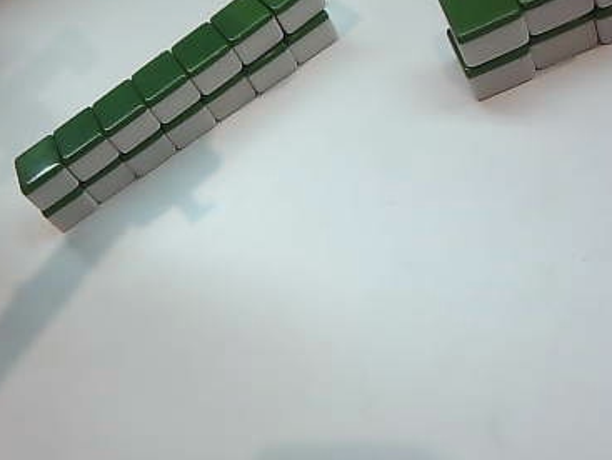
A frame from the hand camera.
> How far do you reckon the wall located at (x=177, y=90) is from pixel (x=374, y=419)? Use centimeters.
Close to 25.2 centimeters.
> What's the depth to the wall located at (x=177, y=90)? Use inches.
Approximately 18.9 inches.
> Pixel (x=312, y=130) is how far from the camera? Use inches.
Depth: 18.1 inches.
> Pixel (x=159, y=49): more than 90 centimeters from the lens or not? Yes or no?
No
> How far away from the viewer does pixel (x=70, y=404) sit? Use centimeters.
40.8 centimeters from the camera.
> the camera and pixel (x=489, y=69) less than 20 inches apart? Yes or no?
Yes
